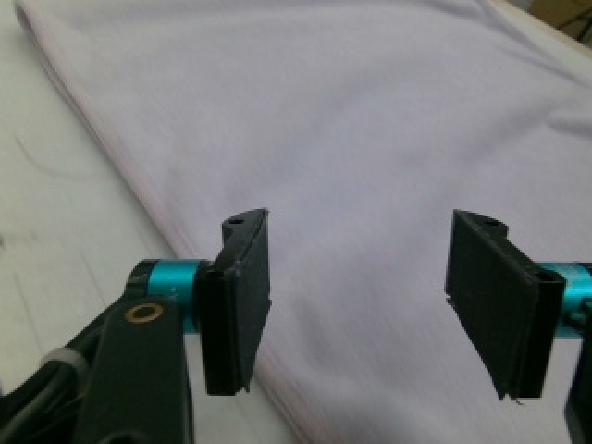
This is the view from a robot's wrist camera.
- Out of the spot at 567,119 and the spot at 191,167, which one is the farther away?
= spot at 567,119
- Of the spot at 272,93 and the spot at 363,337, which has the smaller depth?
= spot at 363,337
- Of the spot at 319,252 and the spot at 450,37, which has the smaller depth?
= spot at 319,252
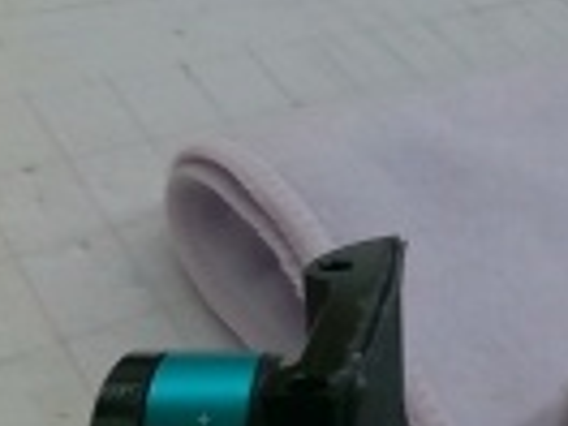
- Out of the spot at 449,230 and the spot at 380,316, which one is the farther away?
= spot at 449,230
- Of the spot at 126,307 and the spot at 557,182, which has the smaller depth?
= spot at 126,307
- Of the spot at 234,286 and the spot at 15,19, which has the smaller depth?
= spot at 234,286
